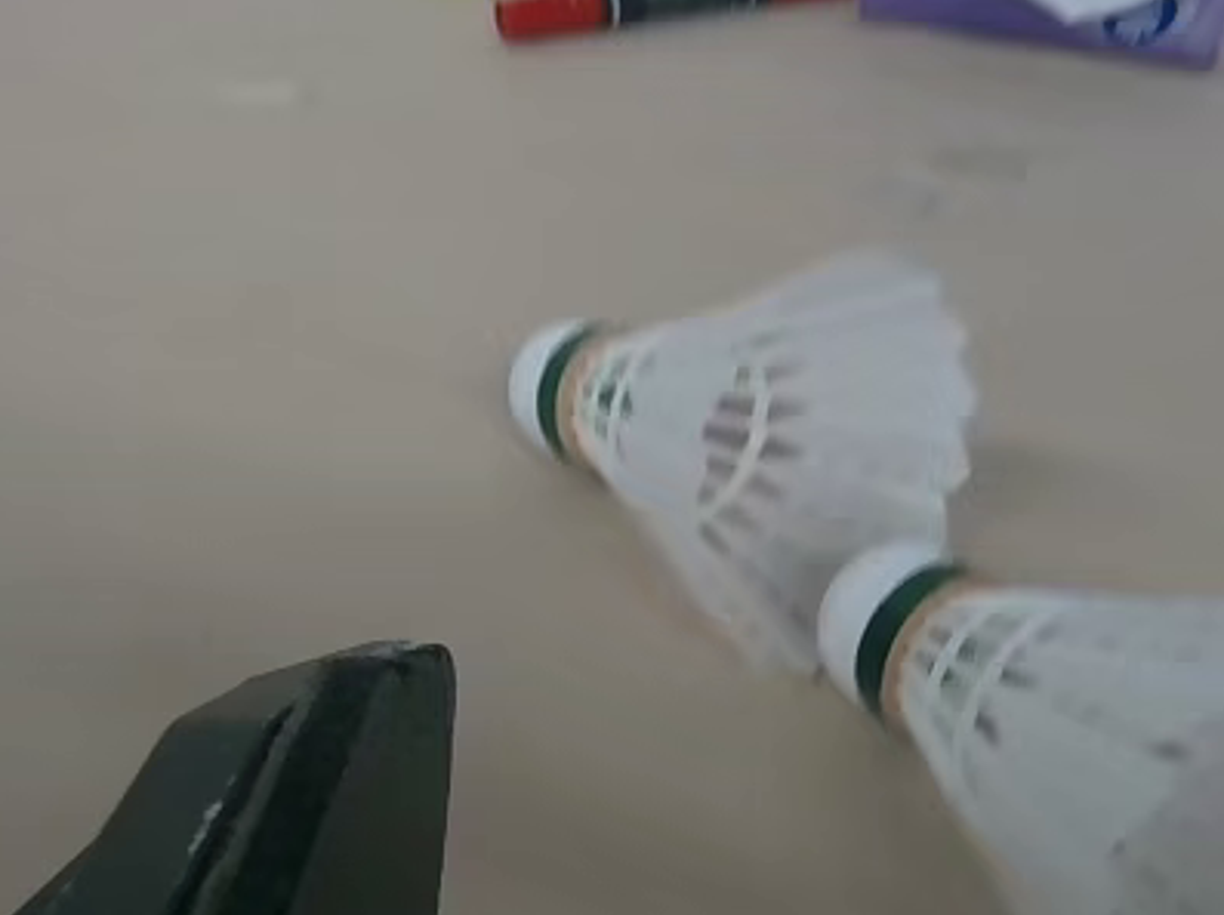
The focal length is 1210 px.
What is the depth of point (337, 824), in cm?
6.9
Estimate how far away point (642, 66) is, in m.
0.38
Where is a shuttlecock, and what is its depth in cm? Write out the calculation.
Pixel: (775, 432)
Endpoints: (646, 531), (911, 265)
Size in the image = sqrt((911 - 646)^2 + (531 - 265)^2) = 375 px
Real size: about 6.1 cm
Distance = focal length * real size / size in the image = 1210 * 6.1 / 375 = 19.7 cm
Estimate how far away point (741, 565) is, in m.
0.19
